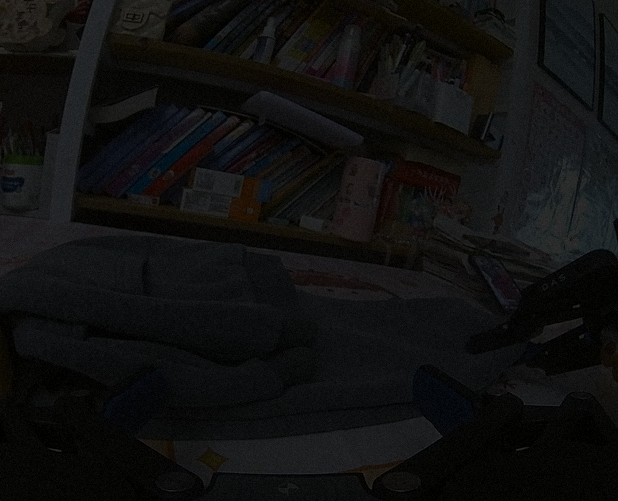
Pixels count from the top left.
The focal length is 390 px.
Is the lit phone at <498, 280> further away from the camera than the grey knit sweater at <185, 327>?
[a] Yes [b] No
a
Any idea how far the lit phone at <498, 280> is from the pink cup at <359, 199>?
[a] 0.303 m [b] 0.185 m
a
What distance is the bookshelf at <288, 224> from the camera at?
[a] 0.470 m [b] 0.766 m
b
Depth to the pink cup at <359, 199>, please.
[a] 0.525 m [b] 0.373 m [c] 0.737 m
c
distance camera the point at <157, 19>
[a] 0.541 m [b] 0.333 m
a
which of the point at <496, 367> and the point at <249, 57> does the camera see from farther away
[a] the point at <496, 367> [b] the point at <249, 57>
b
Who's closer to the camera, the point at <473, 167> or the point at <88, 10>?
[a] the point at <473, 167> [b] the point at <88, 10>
b
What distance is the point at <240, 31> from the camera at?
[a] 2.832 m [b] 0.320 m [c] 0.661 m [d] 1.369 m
c
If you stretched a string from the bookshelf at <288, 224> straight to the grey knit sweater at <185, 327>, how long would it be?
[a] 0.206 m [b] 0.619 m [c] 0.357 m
b
